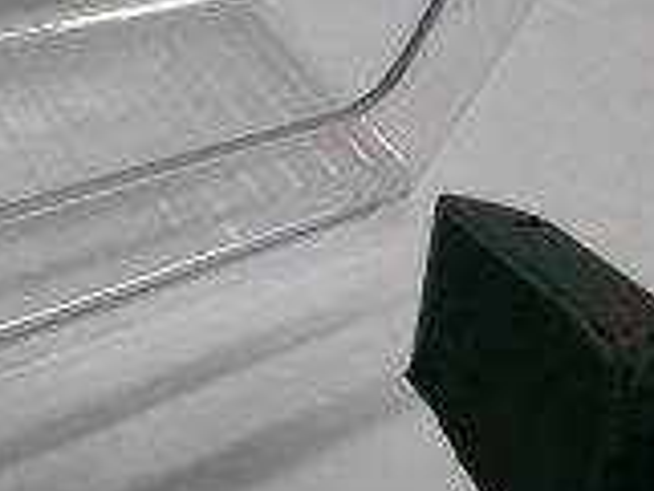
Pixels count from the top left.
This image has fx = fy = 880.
- Where along the depth axis is the spot at pixel [383, 103], counting from the camera (centimetres)? Tell me briefly.
- Approximately 16.7 cm.
- Let me know the depth of the spot at pixel [197, 476]. [centimetres] Tell me briefly.
- That's 14.4 cm.
- Please compare the spot at pixel [599, 156] and the spot at pixel [542, 261] and say which is nearer to the camera. Tell me briefly.
- The spot at pixel [542, 261], I think.
- Between the spot at pixel [542, 261] and the spot at pixel [54, 294], how far is it (centimetres)? Tell me briefly.
- Around 9.1 cm.
- Given 9.1 cm, is the spot at pixel [54, 294] nearer the camera than that?
- no
- From this vantage point, how far off is the spot at pixel [331, 172] (centimetres)? Tell me briefly.
- Looks like 20.3 cm.
- Distance, the spot at pixel [164, 50] to the spot at pixel [599, 156] (centimetres)? Tell me briefly.
- About 11.3 cm, straight-line.
